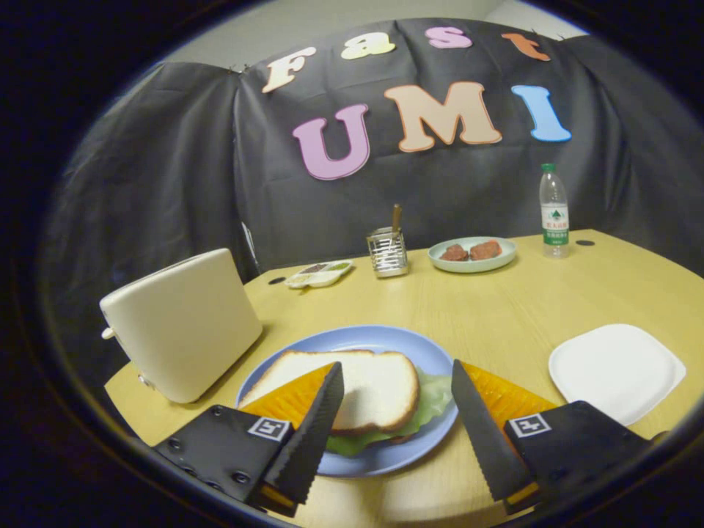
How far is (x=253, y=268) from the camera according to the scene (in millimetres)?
1020

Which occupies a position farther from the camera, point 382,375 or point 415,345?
point 415,345

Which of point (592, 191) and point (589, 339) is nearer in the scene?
point (589, 339)

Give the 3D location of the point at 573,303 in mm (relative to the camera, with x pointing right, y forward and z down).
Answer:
(300, 222, 61)

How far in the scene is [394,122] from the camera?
2.253ft

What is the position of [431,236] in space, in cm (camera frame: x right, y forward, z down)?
(26.2, 76.6, -10.8)

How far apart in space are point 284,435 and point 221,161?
1136 mm

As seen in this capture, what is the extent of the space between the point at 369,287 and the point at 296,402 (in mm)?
383

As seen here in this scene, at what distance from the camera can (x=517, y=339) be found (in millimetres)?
208

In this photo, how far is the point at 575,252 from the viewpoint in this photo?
1.217 feet

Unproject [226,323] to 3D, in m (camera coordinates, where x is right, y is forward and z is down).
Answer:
(-0.177, 0.289, 0.087)

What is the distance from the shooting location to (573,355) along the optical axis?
13.4 cm

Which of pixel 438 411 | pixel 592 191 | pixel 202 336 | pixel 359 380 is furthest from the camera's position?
pixel 592 191

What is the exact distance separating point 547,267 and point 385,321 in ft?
1.105

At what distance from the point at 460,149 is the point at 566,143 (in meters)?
0.424

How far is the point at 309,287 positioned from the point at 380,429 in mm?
464

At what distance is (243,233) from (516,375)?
1.073 meters

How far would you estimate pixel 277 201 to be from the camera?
917mm

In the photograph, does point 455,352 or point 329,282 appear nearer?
point 455,352

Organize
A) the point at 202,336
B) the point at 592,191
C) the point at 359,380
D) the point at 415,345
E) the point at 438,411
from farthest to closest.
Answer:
the point at 592,191 → the point at 202,336 → the point at 415,345 → the point at 359,380 → the point at 438,411

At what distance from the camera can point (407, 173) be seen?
73.1 cm

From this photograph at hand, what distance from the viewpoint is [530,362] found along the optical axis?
167 mm

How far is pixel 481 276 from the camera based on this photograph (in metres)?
0.391
